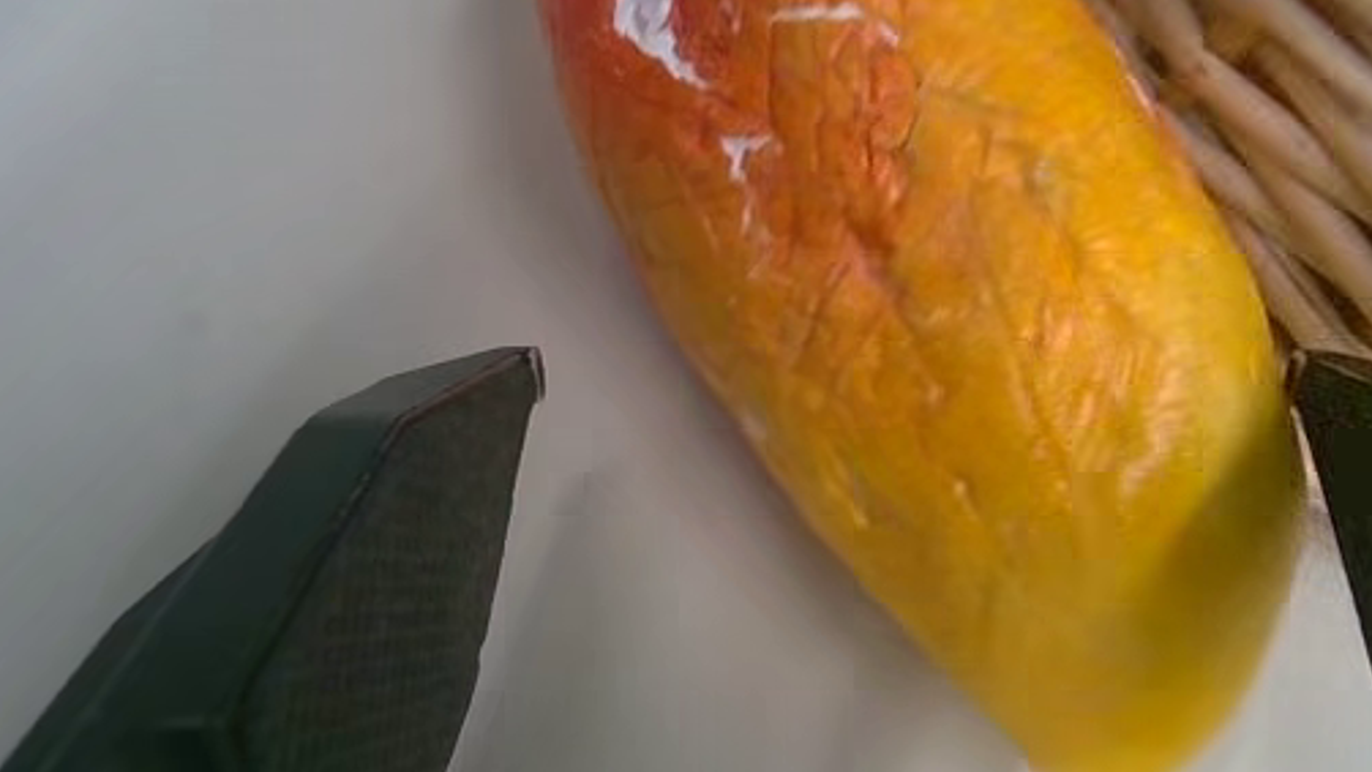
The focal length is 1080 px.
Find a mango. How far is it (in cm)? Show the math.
Pixel: (923, 227)
Endpoints: (716, 389), (1142, 99)
Size in pixels = √((1142 − 716)² + (389 − 99)²) = 515 px
Real size ≈ 4.5 cm
Depth = focal length × real size ÷ size in pixels = 1080 × 4.5 ÷ 515 = 9.4 cm
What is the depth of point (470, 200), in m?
0.125
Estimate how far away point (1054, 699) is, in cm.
9.5
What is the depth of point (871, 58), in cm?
8.8
